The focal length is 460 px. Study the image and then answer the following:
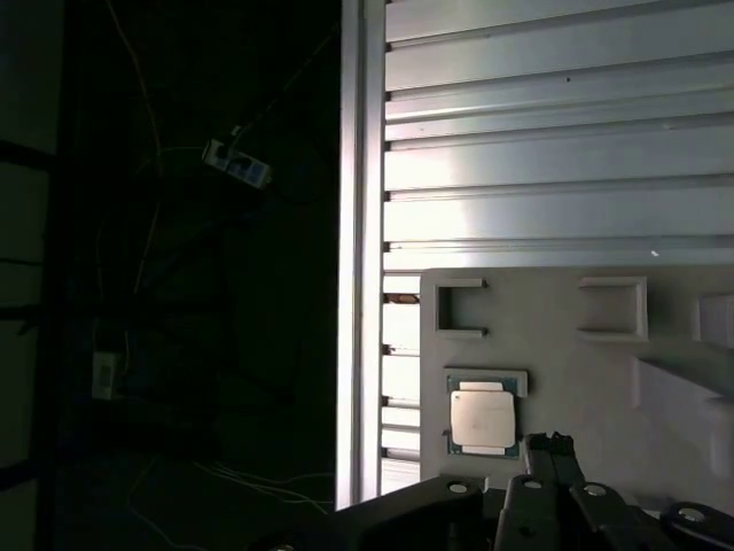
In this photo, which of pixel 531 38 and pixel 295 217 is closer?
pixel 531 38

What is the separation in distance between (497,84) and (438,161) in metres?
0.067

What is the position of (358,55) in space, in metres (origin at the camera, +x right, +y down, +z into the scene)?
(-0.005, -0.179, 0.354)

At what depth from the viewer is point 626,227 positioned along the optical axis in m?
0.295

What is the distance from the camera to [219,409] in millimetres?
1278

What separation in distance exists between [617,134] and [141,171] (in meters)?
1.394

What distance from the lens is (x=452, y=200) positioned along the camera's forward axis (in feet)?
1.083

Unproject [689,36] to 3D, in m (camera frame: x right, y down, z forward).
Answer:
(0.206, -0.157, 0.286)

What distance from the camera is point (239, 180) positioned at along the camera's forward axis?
1272 millimetres

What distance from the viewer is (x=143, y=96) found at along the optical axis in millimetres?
1386

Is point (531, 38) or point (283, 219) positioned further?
point (283, 219)

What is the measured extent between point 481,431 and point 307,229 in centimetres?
96.6

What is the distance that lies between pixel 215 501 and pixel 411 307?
120.0 cm

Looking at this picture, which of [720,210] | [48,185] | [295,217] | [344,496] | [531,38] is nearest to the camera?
[720,210]

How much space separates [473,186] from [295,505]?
1.120m

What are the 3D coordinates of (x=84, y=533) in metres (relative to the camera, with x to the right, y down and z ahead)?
(-0.880, 0.780, 1.410)

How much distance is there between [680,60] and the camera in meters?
0.287

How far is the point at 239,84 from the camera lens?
127.4cm

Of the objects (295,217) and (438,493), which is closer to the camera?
(438,493)

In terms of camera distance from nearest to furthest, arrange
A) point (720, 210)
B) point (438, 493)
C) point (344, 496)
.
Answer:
point (438, 493), point (720, 210), point (344, 496)

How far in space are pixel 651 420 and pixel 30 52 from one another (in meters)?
1.722

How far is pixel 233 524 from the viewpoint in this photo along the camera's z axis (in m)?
1.253

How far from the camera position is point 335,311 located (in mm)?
1181
